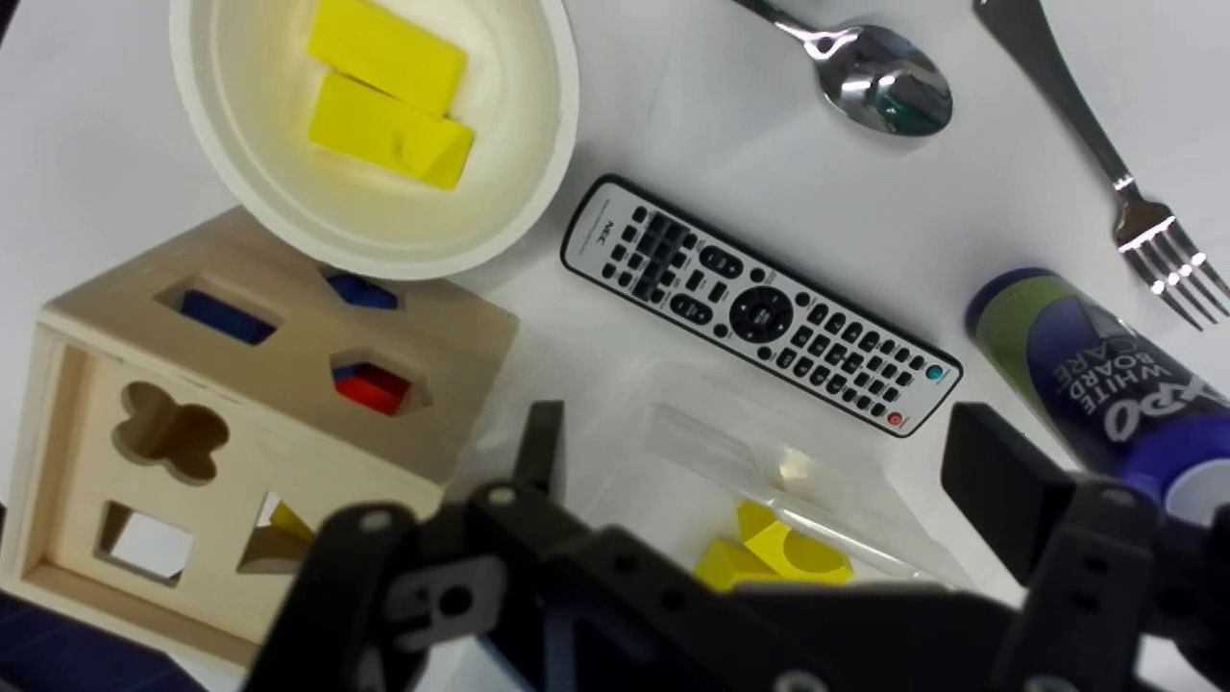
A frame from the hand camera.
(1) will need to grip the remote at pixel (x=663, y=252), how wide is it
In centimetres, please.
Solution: approximately 4.8cm
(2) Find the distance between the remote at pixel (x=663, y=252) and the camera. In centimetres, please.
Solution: approximately 32.5cm
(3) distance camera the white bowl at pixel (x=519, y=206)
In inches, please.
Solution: approximately 11.2in
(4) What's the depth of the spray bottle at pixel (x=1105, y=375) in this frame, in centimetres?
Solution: approximately 25.4cm
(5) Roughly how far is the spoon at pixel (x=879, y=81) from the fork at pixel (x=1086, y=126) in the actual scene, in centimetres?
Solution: approximately 9.8cm
